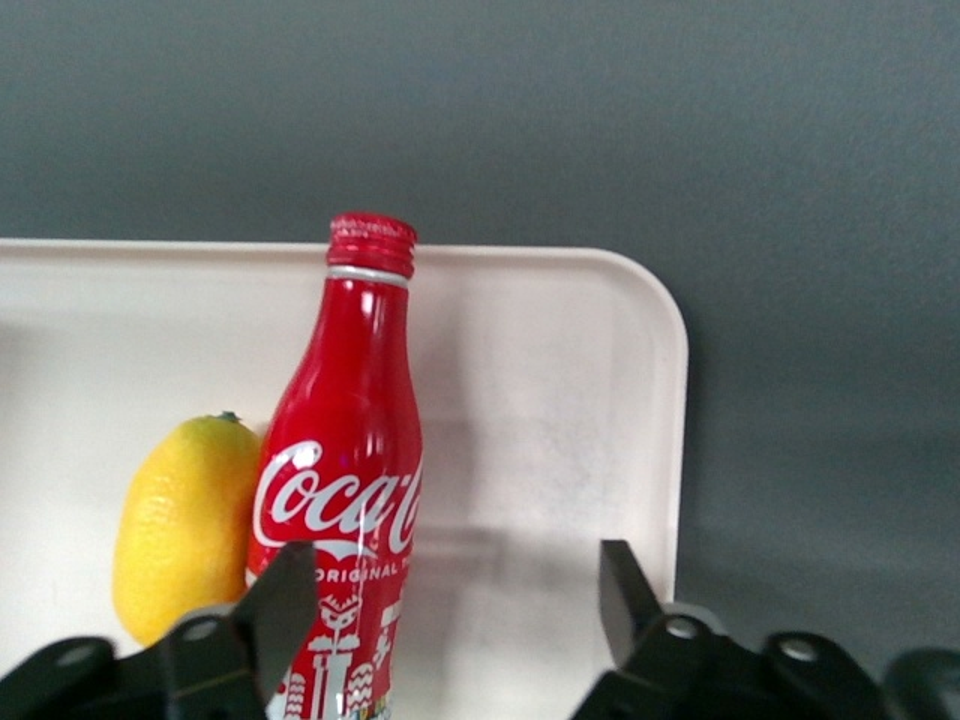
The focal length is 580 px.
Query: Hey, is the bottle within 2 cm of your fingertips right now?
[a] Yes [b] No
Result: [b]
